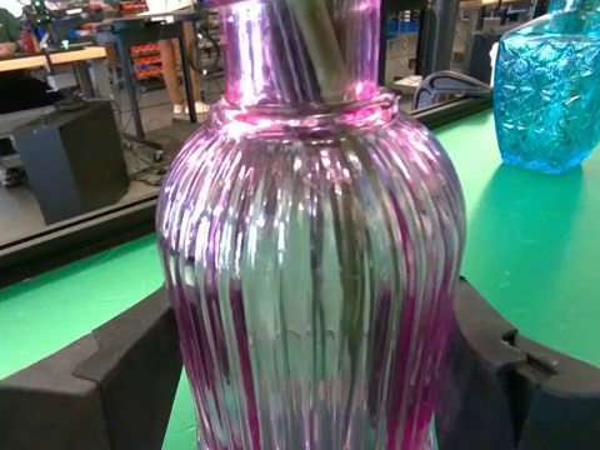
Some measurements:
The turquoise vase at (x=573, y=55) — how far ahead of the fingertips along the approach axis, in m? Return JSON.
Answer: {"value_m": 0.170}
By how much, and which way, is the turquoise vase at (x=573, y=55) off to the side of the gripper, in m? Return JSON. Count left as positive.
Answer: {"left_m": -0.184}
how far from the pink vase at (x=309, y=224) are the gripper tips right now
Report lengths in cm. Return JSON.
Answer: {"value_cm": 4.7}
